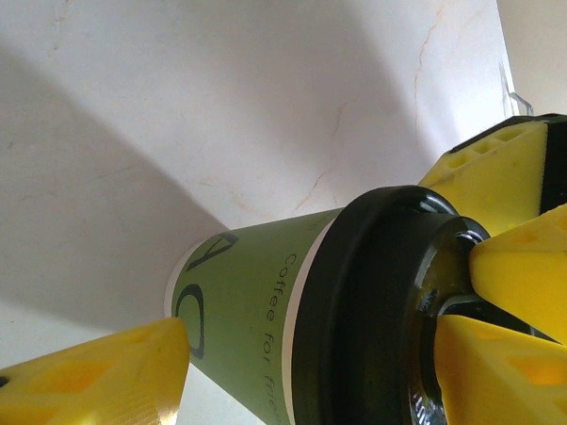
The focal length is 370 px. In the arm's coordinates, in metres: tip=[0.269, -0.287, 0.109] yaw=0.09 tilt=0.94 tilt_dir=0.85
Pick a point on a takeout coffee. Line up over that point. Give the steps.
Takeout coffee: pixel (250, 312)
Where the gripper would land: (308, 336)
Offset right in the image: about -0.003 m
Offset up in the image: about 0.004 m
Image right, in the arm's axes = (cos(yaw), sin(yaw)) = (cos(0.09), sin(0.09)) = (0.996, 0.090)
Image up, in the arm's axes = (-sin(yaw), cos(yaw)) = (-0.090, 0.996)
Move = offset right * image right + offset up * image up = -0.003 * (0.996, 0.090) + 0.004 * (-0.090, 0.996) = (-0.003, 0.004) m
New position = tip + move = (0.269, -0.287) + (-0.003, 0.004) = (0.266, -0.283) m
Length of the move = sqrt((-0.003)^2 + 0.004^2) = 0.005 m
Already lined up (within 0.02 m)? 0.005 < 0.02, so yes
